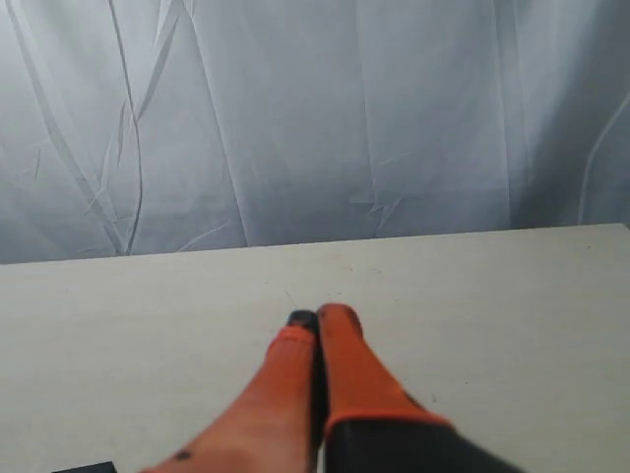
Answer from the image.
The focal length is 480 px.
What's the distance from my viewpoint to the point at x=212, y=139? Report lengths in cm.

83.5 cm from the camera.

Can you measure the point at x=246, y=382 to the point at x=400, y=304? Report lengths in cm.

Looks like 21.3 cm.

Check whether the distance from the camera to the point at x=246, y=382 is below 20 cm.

no

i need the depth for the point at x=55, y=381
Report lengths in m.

Depth: 0.542 m.

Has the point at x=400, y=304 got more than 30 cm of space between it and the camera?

yes

